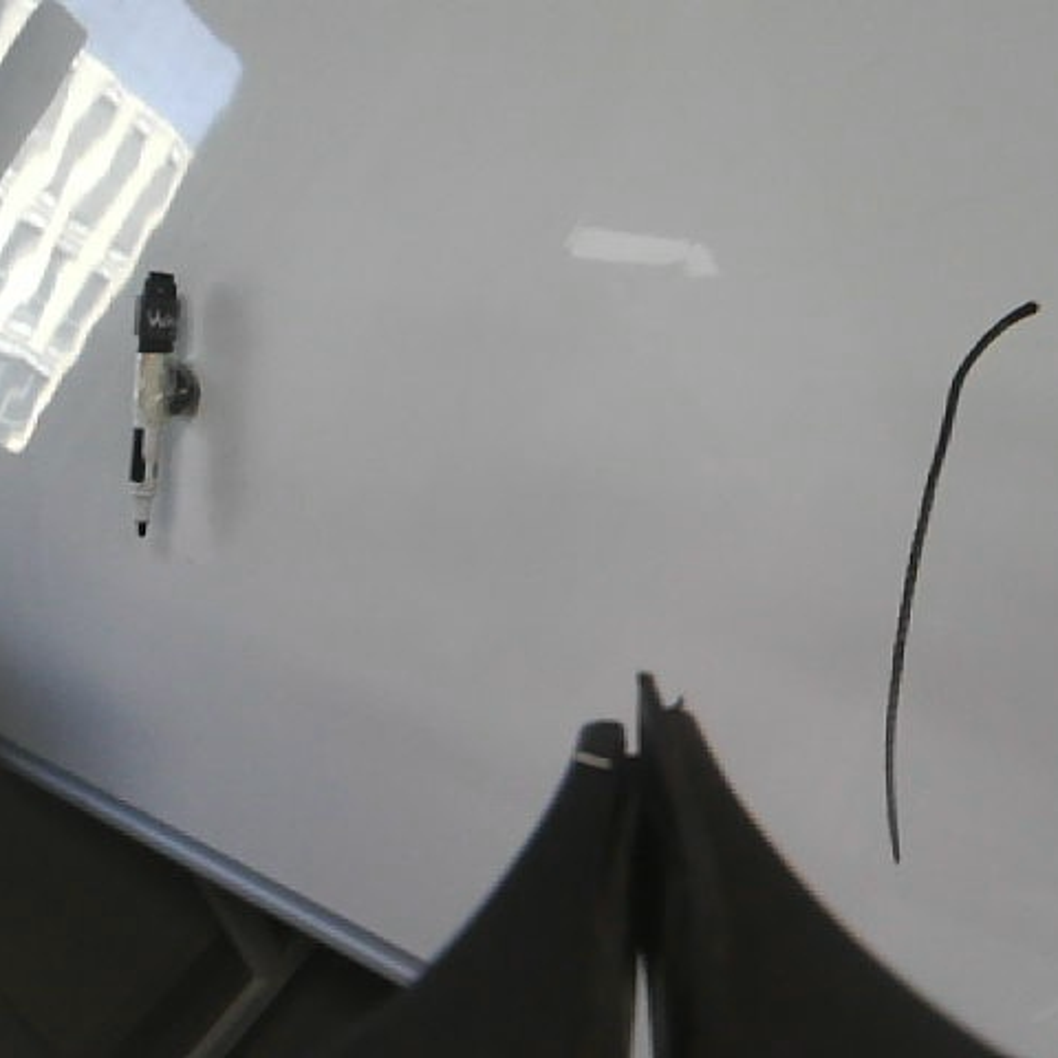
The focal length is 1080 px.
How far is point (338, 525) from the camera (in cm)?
54.4
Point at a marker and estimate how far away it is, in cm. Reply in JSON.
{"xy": [157, 307], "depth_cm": 56.1}
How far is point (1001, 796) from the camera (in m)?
0.389
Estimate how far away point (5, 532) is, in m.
0.687
